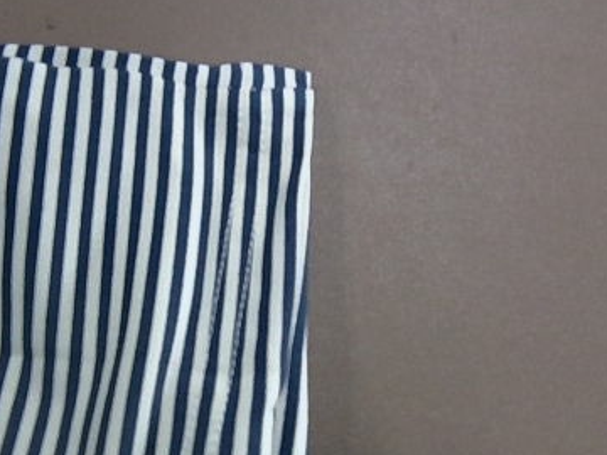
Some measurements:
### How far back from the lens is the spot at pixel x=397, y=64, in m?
0.237 meters

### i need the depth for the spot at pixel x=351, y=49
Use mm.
236 millimeters

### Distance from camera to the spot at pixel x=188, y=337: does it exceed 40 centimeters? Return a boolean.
false

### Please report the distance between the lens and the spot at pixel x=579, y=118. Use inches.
9.5 inches

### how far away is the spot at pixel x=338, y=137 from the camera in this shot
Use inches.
8.9 inches

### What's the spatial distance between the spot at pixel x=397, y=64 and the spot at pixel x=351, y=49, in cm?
1.4 centimeters

